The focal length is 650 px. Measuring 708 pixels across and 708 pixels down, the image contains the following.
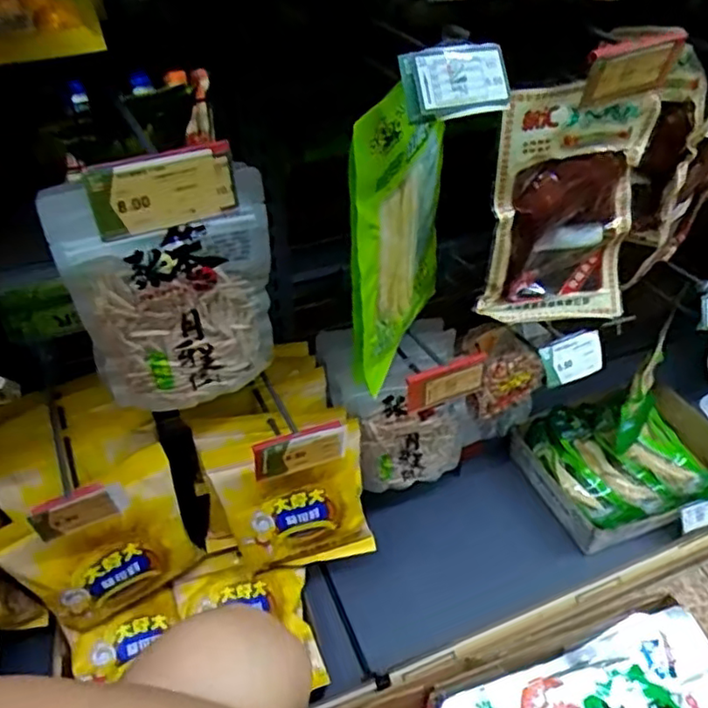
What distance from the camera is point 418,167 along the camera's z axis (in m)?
0.498

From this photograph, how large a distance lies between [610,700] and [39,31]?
534mm

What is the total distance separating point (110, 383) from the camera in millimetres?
520

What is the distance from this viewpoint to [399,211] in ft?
1.606

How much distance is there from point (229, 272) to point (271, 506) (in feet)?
0.830

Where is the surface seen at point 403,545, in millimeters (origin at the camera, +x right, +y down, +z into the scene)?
(71, 275, 925)

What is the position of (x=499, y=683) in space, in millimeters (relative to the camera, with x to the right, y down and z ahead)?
(101, 230, 449)

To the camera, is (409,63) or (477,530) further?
(477,530)

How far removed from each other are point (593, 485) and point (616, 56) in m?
0.543

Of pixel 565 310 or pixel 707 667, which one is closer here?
pixel 707 667

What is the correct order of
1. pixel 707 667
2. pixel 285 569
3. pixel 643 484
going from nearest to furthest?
pixel 707 667, pixel 285 569, pixel 643 484

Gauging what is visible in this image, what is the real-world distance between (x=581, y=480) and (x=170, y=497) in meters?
0.521

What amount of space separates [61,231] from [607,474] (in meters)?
0.712

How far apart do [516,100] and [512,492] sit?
59.2cm

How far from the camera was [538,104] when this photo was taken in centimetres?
49.5

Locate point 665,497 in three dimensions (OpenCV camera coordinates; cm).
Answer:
(39.5, 18.2, 82.0)

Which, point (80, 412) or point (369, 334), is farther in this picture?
point (80, 412)

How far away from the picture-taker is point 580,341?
0.636m

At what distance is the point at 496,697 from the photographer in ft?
1.448

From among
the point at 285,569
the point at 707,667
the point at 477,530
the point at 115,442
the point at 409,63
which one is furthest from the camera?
the point at 477,530

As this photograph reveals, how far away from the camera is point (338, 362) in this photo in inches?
27.02

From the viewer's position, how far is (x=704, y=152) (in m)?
0.554

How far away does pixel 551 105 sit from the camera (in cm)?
50.3
